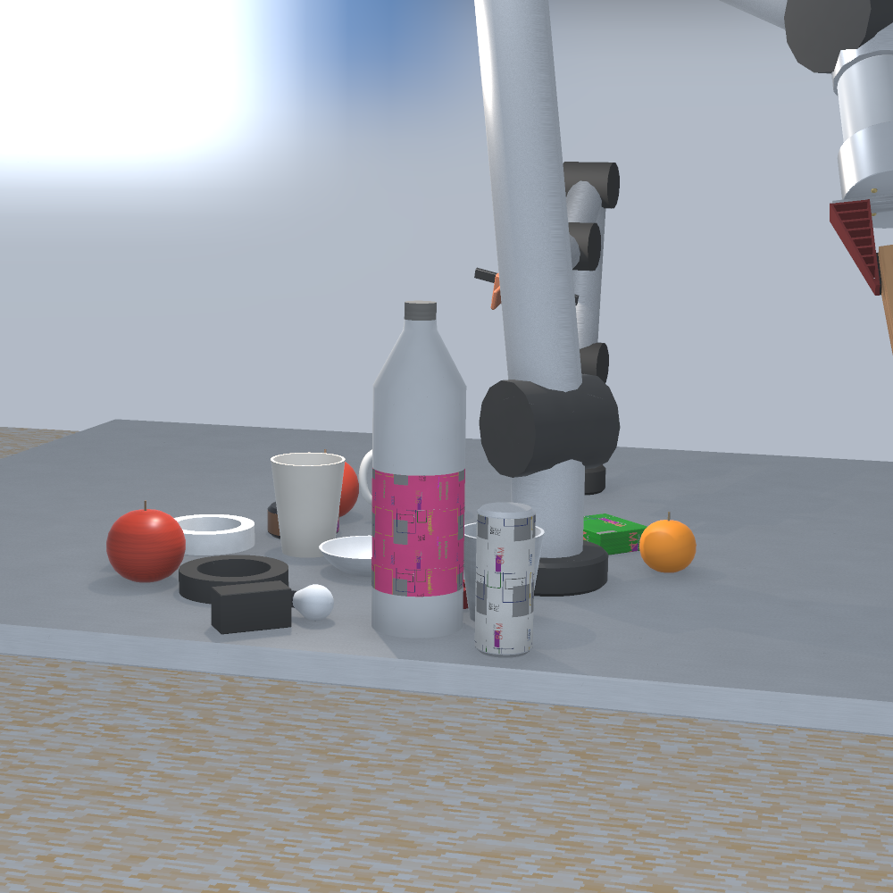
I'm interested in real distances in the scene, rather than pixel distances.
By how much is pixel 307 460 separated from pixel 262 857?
1.059 m

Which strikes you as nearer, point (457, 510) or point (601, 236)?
point (457, 510)

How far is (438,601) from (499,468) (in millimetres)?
221

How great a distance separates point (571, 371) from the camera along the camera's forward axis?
5.619 ft

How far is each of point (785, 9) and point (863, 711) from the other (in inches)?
24.31

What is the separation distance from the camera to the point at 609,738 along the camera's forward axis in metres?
3.306

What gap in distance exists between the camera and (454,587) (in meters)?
1.566

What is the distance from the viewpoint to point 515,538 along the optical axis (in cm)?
147.7

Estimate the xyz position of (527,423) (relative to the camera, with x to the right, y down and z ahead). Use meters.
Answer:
(0.082, -0.023, 1.680)

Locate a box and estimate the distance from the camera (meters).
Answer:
(251, 607), 1.566 meters

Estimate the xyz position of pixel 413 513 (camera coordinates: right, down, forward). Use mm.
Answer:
(-30, 61, 1535)

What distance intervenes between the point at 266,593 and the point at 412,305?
11.98 inches

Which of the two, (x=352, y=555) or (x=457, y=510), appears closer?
(x=457, y=510)

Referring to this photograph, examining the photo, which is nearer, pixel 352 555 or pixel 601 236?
pixel 352 555

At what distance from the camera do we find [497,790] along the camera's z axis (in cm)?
302.5

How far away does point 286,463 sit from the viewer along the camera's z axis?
189.6 cm

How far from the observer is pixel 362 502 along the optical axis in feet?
7.079

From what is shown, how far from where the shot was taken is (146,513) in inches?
67.96
